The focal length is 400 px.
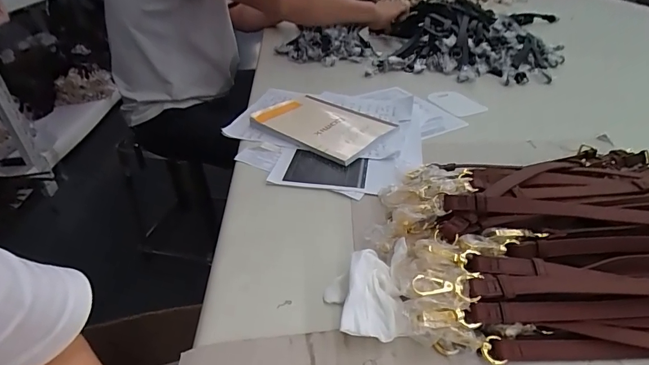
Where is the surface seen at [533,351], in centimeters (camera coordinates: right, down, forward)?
(17.5, 14.2, 33.5)

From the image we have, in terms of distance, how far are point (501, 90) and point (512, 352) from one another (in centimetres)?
65.1

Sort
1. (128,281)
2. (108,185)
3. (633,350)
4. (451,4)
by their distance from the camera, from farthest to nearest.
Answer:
(128,281), (108,185), (451,4), (633,350)

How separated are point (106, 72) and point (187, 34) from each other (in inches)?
66.32

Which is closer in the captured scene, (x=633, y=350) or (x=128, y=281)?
(x=633, y=350)

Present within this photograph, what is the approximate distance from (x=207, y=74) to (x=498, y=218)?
966 millimetres

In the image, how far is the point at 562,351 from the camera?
33.4cm

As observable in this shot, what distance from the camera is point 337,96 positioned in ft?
2.636

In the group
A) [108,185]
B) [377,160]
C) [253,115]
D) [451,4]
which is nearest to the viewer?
[377,160]

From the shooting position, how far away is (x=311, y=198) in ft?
1.733

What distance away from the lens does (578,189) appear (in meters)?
0.424

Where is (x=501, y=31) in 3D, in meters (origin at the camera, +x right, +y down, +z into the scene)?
(0.403, -0.344, 0.911)

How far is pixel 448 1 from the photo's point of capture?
1.174m

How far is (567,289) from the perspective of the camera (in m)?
0.337

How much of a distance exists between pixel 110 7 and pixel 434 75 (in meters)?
0.809

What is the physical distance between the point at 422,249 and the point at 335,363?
0.402 feet

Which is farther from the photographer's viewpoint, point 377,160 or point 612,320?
point 377,160

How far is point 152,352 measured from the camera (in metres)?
0.747

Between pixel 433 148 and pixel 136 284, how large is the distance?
1.411 m

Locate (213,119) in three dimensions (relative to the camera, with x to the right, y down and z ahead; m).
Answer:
(-0.293, -0.166, 1.059)

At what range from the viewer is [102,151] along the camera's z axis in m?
1.382

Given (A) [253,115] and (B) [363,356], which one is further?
(A) [253,115]

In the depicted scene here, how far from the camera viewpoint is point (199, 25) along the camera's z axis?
99.5 centimetres
